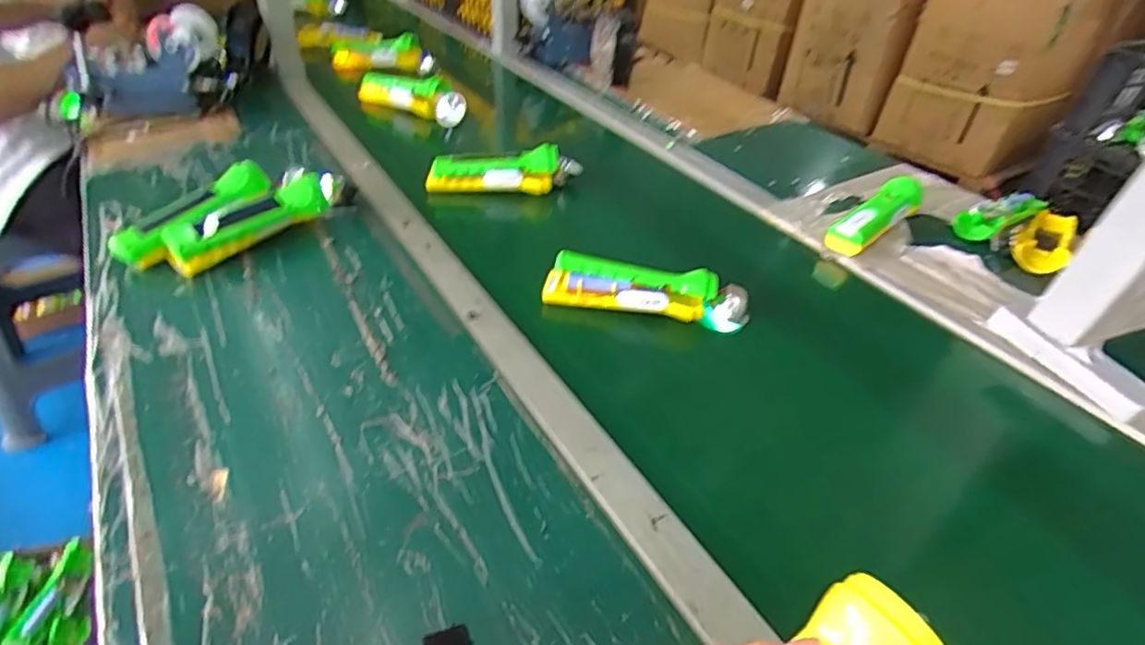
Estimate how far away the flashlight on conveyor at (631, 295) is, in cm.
59.4
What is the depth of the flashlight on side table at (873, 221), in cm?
74.1
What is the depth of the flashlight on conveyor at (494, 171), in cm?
77.1
